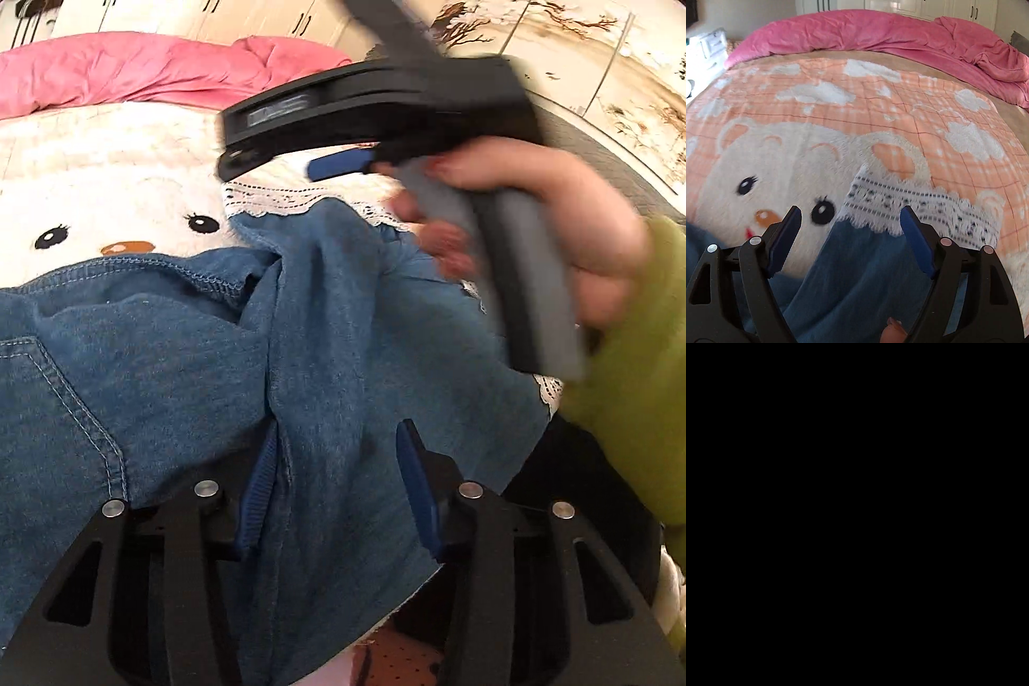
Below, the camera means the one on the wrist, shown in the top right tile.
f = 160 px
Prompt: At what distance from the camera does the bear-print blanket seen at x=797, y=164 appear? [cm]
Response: The camera is 20.4cm from the bear-print blanket seen at x=797, y=164.

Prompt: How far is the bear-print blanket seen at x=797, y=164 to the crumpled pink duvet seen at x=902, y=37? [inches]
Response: Just about 24.3in.

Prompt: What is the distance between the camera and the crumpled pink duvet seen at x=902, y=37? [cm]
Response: I'd estimate 45.1cm.

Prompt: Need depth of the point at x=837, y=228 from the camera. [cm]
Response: The depth is 14.7cm.

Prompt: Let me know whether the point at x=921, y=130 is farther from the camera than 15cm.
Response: yes

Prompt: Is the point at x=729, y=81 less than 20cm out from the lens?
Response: no

